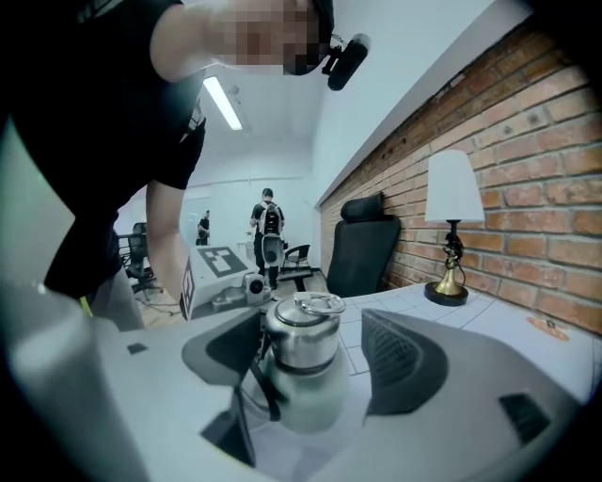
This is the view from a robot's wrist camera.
Q: Between the spot at pixel x=386, y=320 and the spot at pixel x=240, y=199, which is at greater depth?
A: the spot at pixel x=240, y=199
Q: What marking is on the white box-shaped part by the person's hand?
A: It has a black-and-white square marker pattern on it.
Q: What's the z-distance of the steel lid at x=303, y=335 from the camera (metres)?
A: about 0.08 m
Q: distance camera the spot at pixel x=348, y=149
(in metres)
A: about 0.92 m
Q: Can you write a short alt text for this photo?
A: A fisheye view from a gripper facing a container with a shiny metal top on a white table, with people and a brick wall behind it.
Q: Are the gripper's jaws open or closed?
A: The gripper's jaws are open, with a gap between them.
